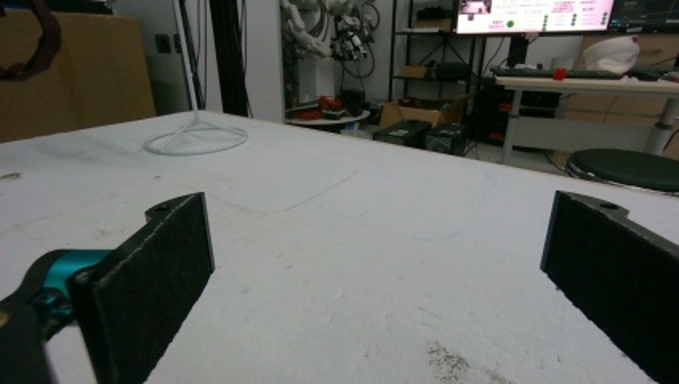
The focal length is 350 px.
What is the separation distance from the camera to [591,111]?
90.26 inches

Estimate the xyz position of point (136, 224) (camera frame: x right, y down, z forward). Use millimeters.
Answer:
(-159, 26, 272)

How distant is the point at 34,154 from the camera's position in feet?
1.43

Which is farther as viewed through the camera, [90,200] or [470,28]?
[470,28]

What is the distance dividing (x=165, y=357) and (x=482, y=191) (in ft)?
0.94

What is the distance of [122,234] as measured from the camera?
0.26m

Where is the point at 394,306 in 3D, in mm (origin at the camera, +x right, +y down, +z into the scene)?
(30, 62, 188)

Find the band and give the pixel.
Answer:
(37,40)

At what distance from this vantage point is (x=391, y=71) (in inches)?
113.83

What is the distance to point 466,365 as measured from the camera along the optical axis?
0.504ft

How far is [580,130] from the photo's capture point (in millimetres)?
1540

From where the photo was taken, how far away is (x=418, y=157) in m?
0.42

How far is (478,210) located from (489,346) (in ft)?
0.49

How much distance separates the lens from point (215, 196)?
32.2 centimetres

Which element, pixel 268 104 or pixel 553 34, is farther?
pixel 268 104

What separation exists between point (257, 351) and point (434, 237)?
0.15 m

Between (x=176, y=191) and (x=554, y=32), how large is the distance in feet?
5.37

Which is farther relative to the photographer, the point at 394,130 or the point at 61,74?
the point at 394,130
